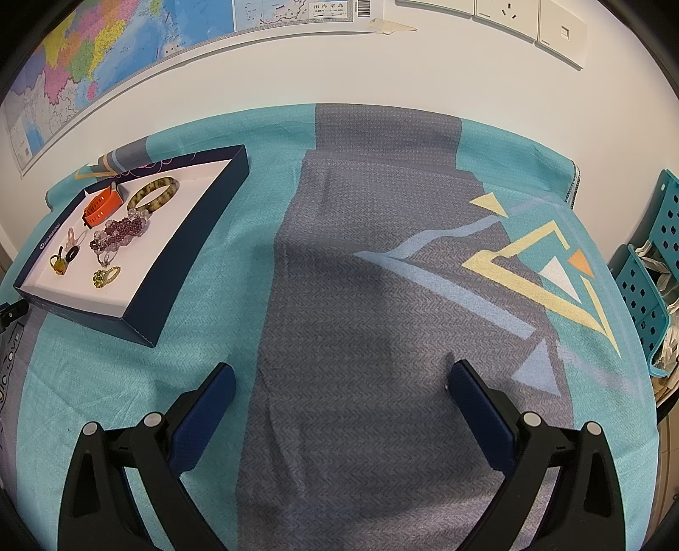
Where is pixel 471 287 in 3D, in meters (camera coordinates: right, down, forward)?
(0.074, -0.003, 0.134)

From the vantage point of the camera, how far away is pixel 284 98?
0.24 meters

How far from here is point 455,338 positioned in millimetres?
119

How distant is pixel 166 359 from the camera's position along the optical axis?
0.11 m

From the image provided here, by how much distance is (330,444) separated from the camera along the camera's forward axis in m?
0.09

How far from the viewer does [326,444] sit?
0.304 feet

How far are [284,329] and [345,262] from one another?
0.05 meters

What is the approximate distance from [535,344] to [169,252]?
0.21 m

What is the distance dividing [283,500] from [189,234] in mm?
157

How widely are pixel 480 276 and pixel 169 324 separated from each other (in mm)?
184

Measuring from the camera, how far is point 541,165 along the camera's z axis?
0.783 ft

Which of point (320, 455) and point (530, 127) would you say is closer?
point (320, 455)

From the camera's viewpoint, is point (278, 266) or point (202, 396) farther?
point (278, 266)

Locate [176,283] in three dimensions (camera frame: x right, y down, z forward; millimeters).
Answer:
(-100, -6, 137)

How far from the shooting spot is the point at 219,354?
0.384ft

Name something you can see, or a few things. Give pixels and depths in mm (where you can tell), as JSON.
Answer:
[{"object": "white wall", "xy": [382, 72], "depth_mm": 207}, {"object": "teal perforated basket", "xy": [645, 287]}]

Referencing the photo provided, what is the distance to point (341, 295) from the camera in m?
0.14

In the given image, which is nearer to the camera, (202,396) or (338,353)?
(202,396)
